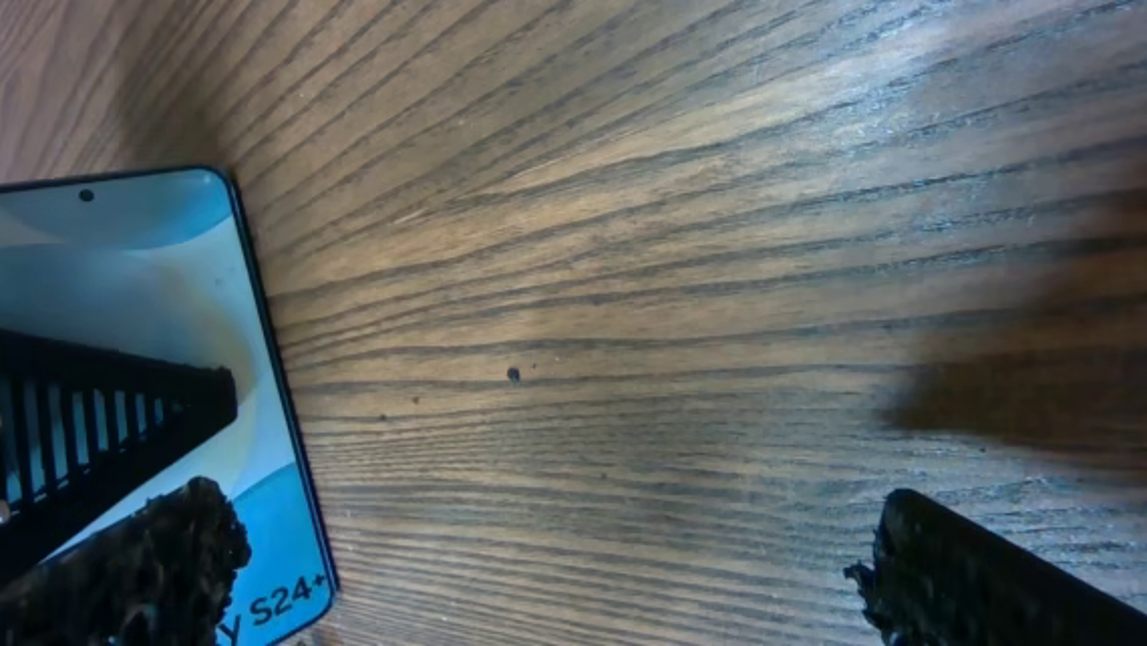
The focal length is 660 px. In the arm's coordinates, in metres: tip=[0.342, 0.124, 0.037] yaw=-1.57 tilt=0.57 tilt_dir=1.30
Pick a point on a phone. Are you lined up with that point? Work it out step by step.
Phone: at (101, 262)
Spot straight below the gripper: (686, 397)
Gap right in the picture ≈ -0.155 m
Gap up in the picture ≈ 0.014 m
Picture right, in the arm's axes = (cos(yaw), sin(yaw)) = (cos(-1.57), sin(-1.57)) = (0.001, -1.000)
Picture up, in the arm's axes = (-sin(yaw), cos(yaw)) = (1.000, 0.001)
Move = gap right × picture right + gap up × picture up = -0.155 × (0.001, -1.000) + 0.014 × (1.000, 0.001) = (0.014, 0.155) m
Goal = tip + move = (0.342, 0.124) + (0.014, 0.155) = (0.356, 0.279) m
Distance to move = √(0.014² + 0.155²) = 0.156 m
Lined up (within 0.02 m)? 0.156 ≥ 0.02, so no
